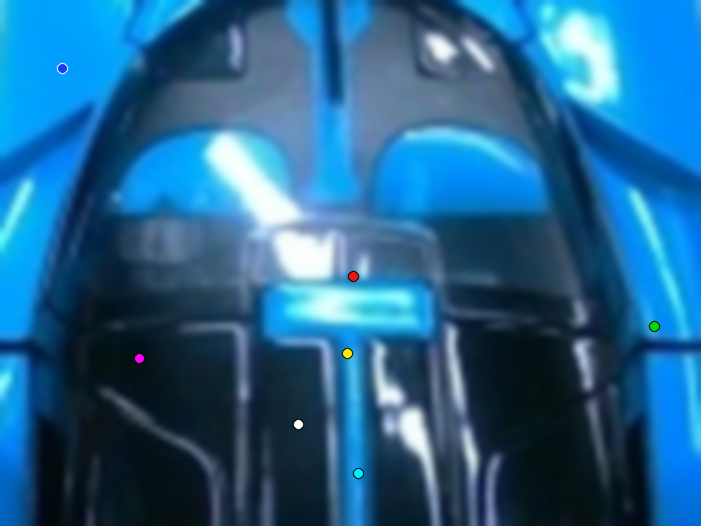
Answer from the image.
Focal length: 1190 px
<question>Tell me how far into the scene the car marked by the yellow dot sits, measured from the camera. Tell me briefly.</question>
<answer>Its depth is about 0.078 m.</answer>
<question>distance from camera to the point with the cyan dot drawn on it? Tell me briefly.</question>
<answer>Close to 0.077 m.</answer>
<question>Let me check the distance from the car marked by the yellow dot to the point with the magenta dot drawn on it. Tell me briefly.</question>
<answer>I get 0.014 m.</answer>
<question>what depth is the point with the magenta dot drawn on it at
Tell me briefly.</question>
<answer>I'd estimate 0.078 m.</answer>
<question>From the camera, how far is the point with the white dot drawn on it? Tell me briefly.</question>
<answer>It's roughly 0.078 m from the lens.</answer>
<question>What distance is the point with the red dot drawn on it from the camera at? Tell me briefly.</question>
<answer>That's 0.080 m.</answer>
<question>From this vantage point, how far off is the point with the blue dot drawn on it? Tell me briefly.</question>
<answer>It's 0.083 m away.</answer>
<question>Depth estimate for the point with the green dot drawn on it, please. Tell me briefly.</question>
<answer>Close to 0.083 m.</answer>
